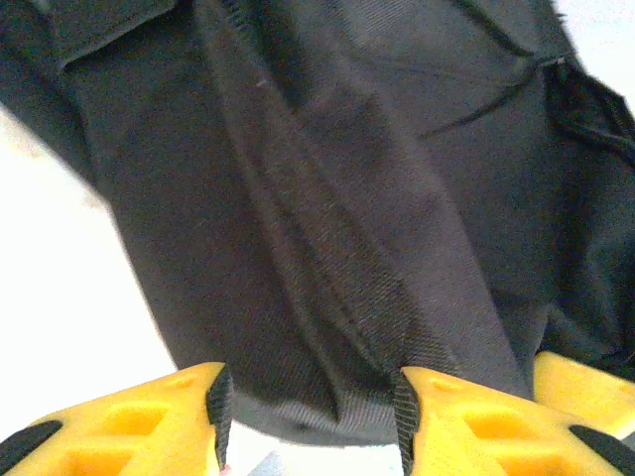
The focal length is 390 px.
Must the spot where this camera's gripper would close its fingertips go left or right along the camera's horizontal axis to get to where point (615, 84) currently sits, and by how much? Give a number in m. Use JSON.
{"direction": "right", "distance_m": 0.316}

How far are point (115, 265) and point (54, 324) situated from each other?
42 millimetres

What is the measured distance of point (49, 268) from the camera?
19.6 centimetres

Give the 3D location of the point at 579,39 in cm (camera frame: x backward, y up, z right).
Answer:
(-40.6, 21.3, 28.3)

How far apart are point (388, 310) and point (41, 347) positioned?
0.184 m

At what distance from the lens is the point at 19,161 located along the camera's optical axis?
0.187 meters

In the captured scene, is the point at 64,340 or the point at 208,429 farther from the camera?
the point at 64,340

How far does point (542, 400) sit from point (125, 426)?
0.157 metres

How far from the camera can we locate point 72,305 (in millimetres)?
204

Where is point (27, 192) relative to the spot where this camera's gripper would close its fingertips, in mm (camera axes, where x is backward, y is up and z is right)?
(-96, 58, -140)

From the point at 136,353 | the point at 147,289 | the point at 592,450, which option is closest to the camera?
the point at 592,450

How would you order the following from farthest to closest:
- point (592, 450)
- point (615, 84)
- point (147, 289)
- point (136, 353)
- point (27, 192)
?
point (615, 84)
point (136, 353)
point (27, 192)
point (147, 289)
point (592, 450)

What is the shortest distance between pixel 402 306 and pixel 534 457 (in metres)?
0.050

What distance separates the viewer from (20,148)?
0.615 ft

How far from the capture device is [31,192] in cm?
19.1

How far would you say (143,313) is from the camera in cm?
22.8

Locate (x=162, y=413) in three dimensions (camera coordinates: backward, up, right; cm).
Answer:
(-7.1, -3.2, -2.7)

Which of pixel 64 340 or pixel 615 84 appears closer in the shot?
pixel 64 340

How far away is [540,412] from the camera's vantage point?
0.069 meters

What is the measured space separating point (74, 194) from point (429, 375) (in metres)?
0.199

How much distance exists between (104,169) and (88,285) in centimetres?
8.3

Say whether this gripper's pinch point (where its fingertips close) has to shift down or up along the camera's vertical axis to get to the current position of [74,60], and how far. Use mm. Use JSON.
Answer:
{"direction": "up", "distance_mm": 108}

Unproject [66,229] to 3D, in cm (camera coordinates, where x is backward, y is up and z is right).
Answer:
(-20.1, 0.6, -12.7)

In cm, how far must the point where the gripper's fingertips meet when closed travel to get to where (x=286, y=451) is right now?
24.3

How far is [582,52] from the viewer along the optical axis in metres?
0.409

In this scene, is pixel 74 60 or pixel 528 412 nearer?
pixel 528 412

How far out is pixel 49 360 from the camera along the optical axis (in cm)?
19.7
